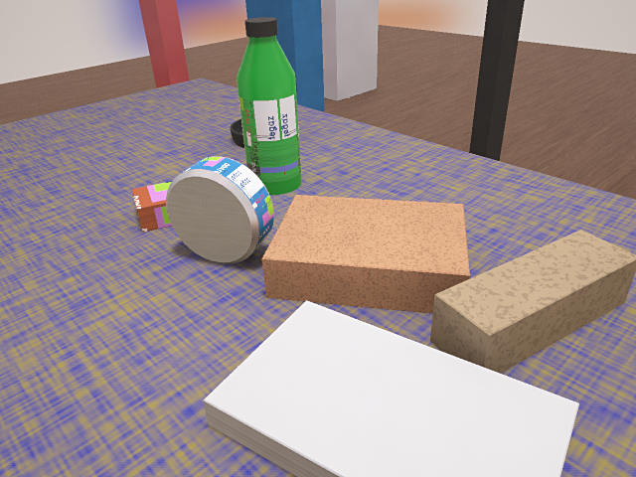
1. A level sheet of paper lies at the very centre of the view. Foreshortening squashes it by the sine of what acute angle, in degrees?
31
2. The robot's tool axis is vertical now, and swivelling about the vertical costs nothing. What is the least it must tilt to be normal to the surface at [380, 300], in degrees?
90
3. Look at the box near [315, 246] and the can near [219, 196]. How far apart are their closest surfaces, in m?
0.007
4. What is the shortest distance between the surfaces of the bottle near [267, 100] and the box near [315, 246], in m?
0.078
